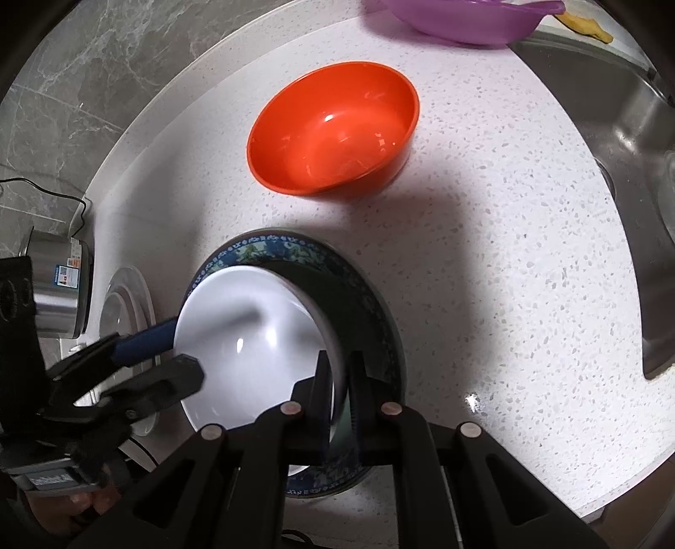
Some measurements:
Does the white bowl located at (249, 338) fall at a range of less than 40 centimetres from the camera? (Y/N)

Y.

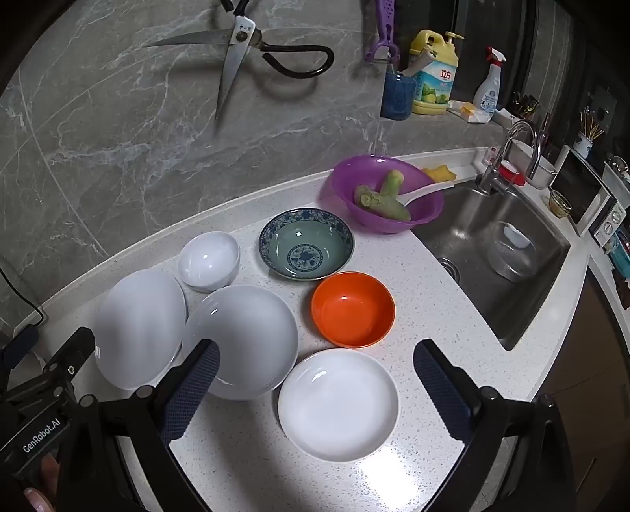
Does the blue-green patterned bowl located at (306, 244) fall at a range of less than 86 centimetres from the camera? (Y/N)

Y.

